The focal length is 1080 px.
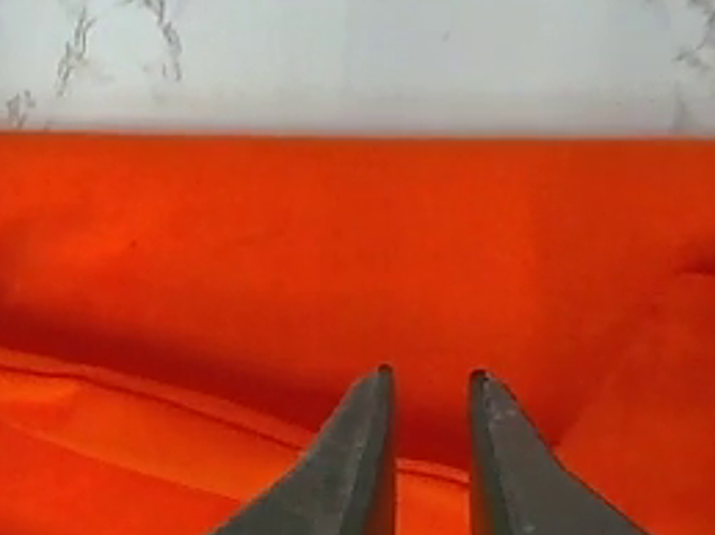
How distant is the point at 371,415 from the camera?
0.421ft

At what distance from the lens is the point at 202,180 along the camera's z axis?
280mm

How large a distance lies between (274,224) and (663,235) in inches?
3.91

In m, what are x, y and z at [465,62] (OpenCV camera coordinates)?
(0.025, -0.047, 0.243)

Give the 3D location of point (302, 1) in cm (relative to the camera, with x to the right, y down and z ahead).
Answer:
(-1.3, -6.6, 27.0)

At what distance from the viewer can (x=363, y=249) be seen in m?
0.252

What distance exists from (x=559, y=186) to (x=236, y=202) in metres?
0.088

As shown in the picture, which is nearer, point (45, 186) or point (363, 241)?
point (363, 241)

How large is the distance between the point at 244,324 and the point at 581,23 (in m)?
0.109

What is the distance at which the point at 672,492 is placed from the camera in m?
0.192

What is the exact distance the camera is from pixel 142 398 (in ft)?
0.878

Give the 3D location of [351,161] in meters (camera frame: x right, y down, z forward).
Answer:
(-0.001, -0.025, 0.255)

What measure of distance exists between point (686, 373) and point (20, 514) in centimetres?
20.4

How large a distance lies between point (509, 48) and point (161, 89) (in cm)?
10.6

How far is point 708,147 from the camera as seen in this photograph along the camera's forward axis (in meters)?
0.205

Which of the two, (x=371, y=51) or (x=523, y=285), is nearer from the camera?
(x=523, y=285)

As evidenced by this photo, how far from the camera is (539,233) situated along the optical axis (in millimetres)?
226

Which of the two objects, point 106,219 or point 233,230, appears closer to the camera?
point 233,230

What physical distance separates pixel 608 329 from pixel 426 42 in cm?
8.1

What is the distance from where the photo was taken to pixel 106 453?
0.280 metres

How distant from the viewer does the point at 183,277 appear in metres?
0.282

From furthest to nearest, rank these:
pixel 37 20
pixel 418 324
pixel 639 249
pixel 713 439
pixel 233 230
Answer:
pixel 37 20
pixel 233 230
pixel 418 324
pixel 639 249
pixel 713 439

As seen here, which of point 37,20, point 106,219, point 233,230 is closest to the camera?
point 233,230
